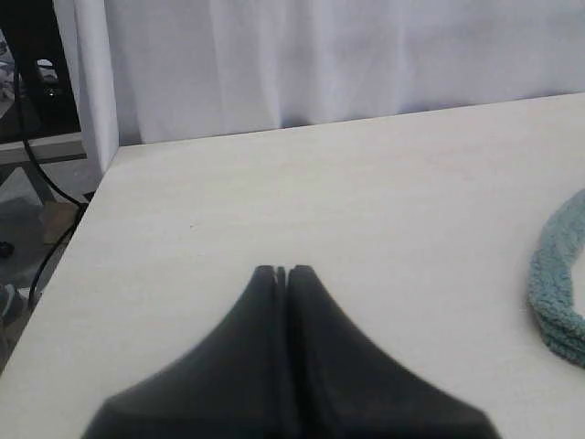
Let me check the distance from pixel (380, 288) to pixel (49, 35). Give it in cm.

61.5 centimetres.

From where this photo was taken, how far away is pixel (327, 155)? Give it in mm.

601 millimetres.

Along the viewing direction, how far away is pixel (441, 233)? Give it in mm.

441 millimetres.

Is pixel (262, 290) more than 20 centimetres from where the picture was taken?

No.

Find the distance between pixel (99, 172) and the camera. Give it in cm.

62.9 centimetres.

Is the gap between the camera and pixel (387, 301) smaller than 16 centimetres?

No.

